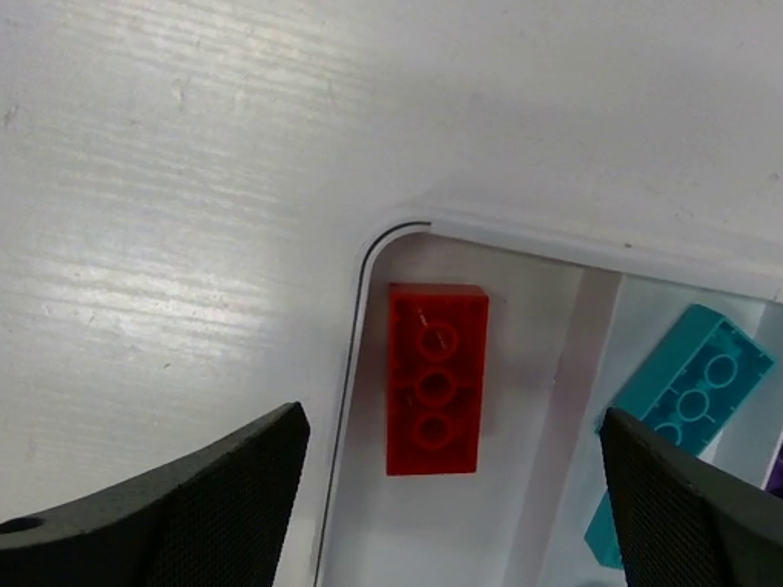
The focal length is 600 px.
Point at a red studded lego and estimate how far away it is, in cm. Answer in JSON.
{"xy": [438, 321], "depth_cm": 18.9}
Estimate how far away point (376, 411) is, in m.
0.222
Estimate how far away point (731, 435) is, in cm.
24.9
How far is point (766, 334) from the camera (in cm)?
23.5
